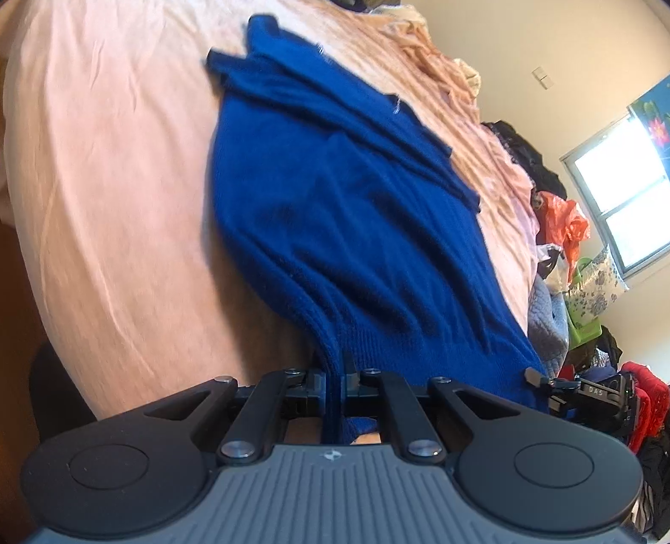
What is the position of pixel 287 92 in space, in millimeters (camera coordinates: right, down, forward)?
(-45, -172, 267)

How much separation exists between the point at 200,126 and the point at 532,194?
1.119m

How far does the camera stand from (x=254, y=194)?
0.609 feet

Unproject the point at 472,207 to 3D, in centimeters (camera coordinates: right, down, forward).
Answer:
(22.5, -10.6, 48.1)

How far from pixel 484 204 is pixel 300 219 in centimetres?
50.5

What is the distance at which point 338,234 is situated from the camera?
0.213 meters

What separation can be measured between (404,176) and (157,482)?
0.359 metres

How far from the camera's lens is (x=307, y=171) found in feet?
0.755

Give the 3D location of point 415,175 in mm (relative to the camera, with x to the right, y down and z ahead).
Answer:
(102, -122, 379)

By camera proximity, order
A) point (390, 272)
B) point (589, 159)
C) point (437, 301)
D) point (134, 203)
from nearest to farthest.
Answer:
point (134, 203)
point (390, 272)
point (437, 301)
point (589, 159)

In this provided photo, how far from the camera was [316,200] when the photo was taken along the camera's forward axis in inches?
8.60

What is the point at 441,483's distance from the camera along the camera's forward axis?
0.154 ft

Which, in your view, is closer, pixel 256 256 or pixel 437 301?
pixel 256 256

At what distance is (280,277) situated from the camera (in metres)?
0.160

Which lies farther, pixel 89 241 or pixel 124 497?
pixel 89 241

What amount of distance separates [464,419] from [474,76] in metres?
1.424

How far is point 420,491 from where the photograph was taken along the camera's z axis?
0.045m

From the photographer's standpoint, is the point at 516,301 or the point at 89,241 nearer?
the point at 89,241

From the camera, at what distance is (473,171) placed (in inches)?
25.34

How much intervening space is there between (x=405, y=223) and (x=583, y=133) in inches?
96.19

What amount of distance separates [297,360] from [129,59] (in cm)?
24.9

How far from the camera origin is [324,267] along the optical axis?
18.9cm

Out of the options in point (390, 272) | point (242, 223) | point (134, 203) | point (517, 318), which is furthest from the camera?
point (517, 318)
